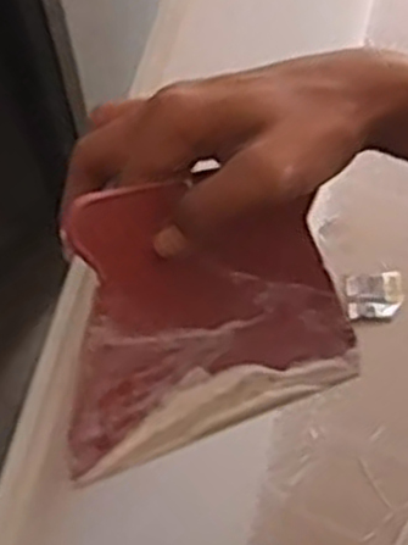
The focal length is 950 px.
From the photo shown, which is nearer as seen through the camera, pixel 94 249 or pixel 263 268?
pixel 94 249

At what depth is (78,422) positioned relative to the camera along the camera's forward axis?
1.323 ft

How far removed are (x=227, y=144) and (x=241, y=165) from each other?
23 millimetres

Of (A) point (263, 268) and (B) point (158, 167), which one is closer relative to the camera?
(B) point (158, 167)

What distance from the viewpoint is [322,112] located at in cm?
38.7

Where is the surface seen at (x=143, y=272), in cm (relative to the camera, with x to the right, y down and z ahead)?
(-2.6, 0.0, 41.0)

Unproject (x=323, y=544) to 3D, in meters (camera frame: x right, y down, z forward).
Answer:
(0.194, 0.441, 1.535)

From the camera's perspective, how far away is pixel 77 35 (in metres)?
1.203

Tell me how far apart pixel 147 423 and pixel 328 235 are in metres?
1.313

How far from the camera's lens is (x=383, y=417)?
167.0 cm

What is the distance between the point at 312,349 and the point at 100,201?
144 mm

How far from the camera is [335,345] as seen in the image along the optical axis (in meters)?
0.486

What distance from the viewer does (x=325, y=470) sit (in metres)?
1.564

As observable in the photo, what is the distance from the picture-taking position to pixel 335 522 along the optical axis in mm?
1549

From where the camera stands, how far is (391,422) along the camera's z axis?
65.71 inches

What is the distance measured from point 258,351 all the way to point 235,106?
125 mm

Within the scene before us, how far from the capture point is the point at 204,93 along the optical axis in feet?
1.307

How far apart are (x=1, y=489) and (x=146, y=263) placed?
0.116m

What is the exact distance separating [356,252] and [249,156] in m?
1.345

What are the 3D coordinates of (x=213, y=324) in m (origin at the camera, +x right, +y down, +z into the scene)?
(0.004, 0.024, 0.437)
